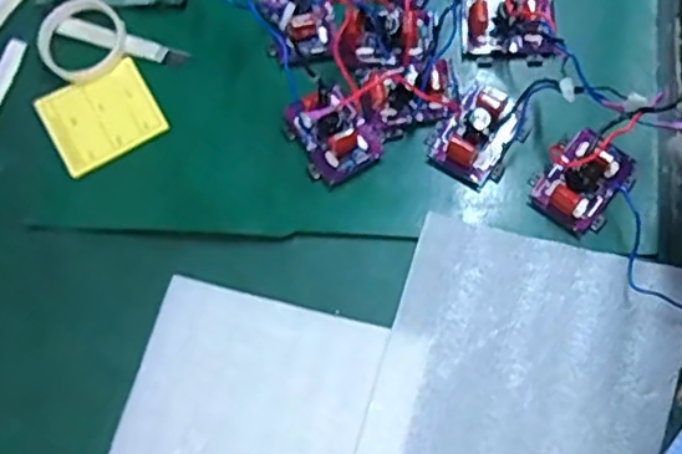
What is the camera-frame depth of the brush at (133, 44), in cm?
72.8
